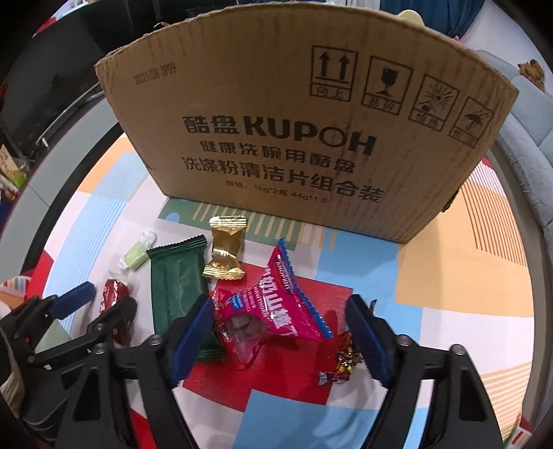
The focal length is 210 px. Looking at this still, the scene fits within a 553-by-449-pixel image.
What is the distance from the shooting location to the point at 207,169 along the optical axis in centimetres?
13.8

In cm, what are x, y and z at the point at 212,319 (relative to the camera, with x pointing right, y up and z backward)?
(-3.9, -4.7, -11.1)

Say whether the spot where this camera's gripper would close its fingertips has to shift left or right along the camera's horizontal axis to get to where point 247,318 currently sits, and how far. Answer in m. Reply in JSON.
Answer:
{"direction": "left", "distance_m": 0.018}

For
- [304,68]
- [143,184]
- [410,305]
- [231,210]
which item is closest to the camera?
[304,68]

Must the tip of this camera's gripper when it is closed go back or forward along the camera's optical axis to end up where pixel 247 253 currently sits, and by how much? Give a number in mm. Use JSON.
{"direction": "forward", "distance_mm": 32}

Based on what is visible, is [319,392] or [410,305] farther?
[410,305]

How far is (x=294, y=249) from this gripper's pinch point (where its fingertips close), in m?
0.043

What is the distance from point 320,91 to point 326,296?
12.5 centimetres

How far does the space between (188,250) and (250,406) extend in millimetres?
121

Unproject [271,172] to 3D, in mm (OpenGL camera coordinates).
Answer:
(-5, 40, -126)

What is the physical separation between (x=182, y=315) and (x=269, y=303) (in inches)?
2.76

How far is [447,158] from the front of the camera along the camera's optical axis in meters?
0.075

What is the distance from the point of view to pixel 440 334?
0.395 feet

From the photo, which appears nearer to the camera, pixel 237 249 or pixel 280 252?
pixel 280 252

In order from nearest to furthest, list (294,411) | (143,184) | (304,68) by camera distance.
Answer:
(304,68) → (294,411) → (143,184)

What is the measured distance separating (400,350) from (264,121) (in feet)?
0.382

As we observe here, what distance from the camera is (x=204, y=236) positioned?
0.156 m

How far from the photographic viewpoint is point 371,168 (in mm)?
100

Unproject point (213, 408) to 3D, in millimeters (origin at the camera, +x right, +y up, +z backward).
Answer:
(-45, -115, -105)

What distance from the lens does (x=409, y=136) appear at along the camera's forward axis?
7.5 cm

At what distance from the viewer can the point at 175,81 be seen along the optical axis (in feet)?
0.247

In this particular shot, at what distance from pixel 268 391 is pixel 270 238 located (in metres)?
0.113

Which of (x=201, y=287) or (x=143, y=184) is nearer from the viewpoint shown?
(x=201, y=287)

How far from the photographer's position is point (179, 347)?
7.0cm

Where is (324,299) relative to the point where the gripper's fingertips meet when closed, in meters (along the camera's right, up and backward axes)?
(0.030, -0.007, -0.013)

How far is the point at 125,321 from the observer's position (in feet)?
0.389

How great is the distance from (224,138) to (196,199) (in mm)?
87
